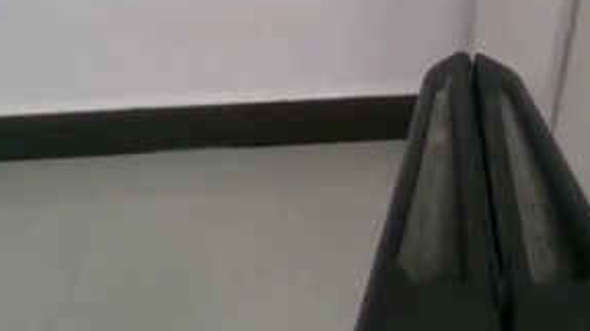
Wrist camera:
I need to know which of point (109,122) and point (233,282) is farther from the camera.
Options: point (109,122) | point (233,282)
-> point (109,122)
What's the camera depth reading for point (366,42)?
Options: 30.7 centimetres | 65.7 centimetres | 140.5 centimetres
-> 65.7 centimetres
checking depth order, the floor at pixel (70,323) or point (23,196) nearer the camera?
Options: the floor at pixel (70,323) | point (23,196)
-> the floor at pixel (70,323)
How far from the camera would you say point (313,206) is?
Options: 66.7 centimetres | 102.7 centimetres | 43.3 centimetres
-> 66.7 centimetres
